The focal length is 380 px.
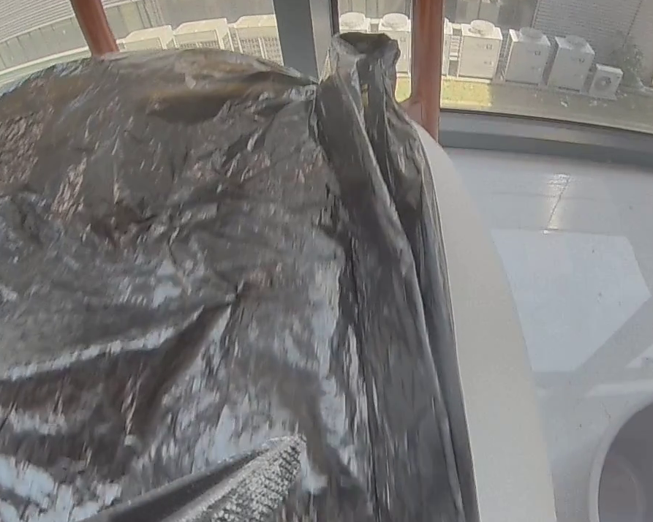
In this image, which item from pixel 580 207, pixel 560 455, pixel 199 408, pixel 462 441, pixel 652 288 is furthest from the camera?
pixel 580 207

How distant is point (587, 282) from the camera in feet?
1.98

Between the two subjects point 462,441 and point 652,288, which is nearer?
point 462,441

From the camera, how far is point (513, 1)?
622 millimetres

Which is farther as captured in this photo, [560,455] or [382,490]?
[560,455]

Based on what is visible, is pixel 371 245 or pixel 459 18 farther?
pixel 459 18

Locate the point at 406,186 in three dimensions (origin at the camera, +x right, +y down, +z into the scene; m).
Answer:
(0.035, -0.034, 0.171)

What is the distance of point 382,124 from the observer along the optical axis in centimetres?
19.2

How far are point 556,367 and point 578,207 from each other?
391 mm

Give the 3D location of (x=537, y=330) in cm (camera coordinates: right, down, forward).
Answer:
(35.1, 12.2, 57.3)

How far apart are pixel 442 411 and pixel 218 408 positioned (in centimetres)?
8.1

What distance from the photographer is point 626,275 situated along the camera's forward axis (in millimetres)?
592

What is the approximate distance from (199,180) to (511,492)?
212mm

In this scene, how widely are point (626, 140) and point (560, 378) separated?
67.7 cm

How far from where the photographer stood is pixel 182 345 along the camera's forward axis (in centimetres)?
15.6

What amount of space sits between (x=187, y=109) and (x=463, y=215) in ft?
0.56

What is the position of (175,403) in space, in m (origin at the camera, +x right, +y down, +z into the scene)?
(-0.058, 0.051, 0.140)

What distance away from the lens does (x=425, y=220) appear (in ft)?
0.52

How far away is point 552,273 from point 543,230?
10.8 centimetres

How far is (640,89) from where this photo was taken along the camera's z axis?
0.67 metres

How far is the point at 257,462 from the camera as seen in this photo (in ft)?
0.28

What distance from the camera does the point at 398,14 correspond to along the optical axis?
0.71 m

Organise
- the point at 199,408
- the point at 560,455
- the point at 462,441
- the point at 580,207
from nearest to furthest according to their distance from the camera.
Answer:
the point at 462,441 → the point at 199,408 → the point at 560,455 → the point at 580,207
